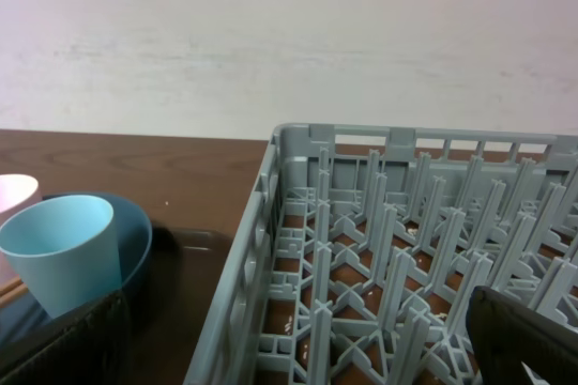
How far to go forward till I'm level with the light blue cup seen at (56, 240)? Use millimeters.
To be level with the light blue cup seen at (56, 240), the gripper must still advance 169 millimeters.

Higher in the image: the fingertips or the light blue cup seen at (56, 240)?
The light blue cup seen at (56, 240) is higher in the image.

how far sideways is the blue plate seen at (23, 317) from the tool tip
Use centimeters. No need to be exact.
Lining my fingers up with the blue plate seen at (23, 317) takes a sideways move of 22 centimeters to the left.

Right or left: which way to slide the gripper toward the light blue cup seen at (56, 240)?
Relative to the end effector, the light blue cup seen at (56, 240) falls on the left.

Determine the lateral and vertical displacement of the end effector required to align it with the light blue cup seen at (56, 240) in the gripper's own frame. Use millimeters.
The alignment correction needed for the light blue cup seen at (56, 240) in gripper coordinates is 194 millimeters to the left and 84 millimeters down.

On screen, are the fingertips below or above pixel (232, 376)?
The fingertips appear above pixel (232, 376) in the picture.

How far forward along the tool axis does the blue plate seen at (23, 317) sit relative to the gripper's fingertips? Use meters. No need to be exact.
The forward distance from the fingertips along the approach axis to the blue plate seen at (23, 317) is 0.14 meters.

